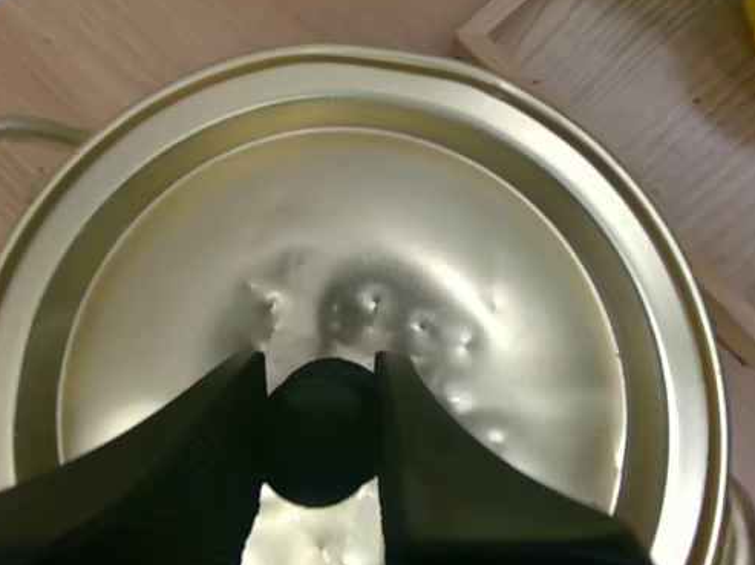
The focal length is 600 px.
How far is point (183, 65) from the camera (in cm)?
23.8
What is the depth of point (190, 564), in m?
0.084
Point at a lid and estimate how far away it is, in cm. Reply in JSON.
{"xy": [303, 204], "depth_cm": 14.8}
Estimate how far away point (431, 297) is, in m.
0.145
